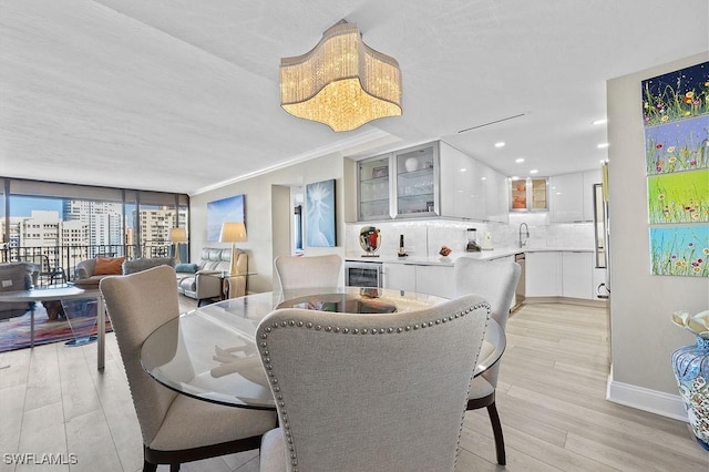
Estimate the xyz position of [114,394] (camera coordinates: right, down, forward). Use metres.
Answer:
(-1.75, 1.16, 2.13)

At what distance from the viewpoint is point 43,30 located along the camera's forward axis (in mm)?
1711

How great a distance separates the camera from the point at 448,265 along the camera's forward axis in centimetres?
294

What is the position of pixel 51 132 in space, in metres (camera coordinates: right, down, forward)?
(-3.57, -1.22, 3.45)

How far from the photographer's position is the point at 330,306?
6.22 ft

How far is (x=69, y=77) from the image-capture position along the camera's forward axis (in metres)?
2.24

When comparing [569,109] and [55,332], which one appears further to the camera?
[55,332]

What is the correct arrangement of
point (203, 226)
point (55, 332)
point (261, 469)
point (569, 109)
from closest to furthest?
point (261, 469) < point (569, 109) < point (55, 332) < point (203, 226)

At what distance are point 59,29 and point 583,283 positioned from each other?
21.1ft

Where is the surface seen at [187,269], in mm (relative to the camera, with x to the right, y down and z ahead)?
(-3611, 732, 6332)

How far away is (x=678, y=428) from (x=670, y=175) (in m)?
1.51

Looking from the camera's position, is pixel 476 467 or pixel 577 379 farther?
pixel 577 379

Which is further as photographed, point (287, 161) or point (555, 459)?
point (287, 161)

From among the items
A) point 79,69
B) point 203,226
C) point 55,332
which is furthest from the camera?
point 203,226

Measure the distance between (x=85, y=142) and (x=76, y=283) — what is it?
186 cm

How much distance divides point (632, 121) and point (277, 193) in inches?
190

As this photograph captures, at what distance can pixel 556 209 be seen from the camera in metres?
5.12

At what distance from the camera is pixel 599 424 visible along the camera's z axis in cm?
175

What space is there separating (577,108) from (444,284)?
1.94 metres

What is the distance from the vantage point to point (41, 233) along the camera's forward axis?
6.52 m

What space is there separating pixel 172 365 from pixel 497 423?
1492mm

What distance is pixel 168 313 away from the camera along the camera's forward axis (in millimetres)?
1543

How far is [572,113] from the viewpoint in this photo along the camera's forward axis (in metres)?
2.63
